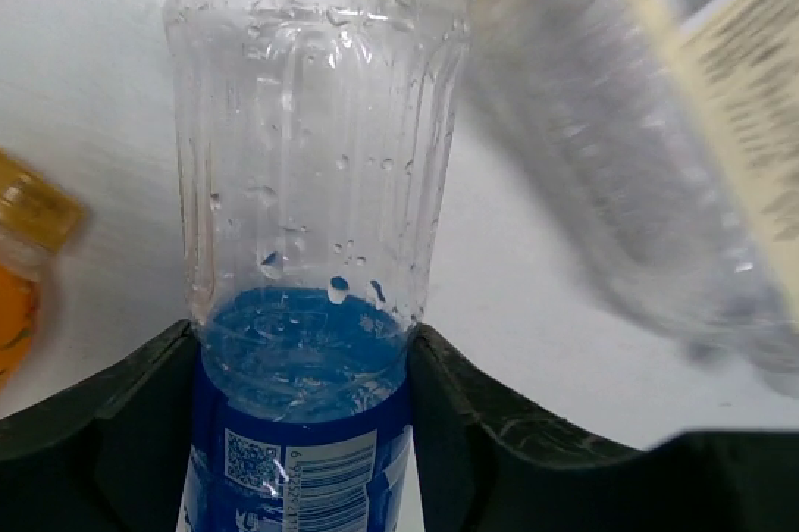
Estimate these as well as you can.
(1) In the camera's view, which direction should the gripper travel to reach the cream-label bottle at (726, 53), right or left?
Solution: right
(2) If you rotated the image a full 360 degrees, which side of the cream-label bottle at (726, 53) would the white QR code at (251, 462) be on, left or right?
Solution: left
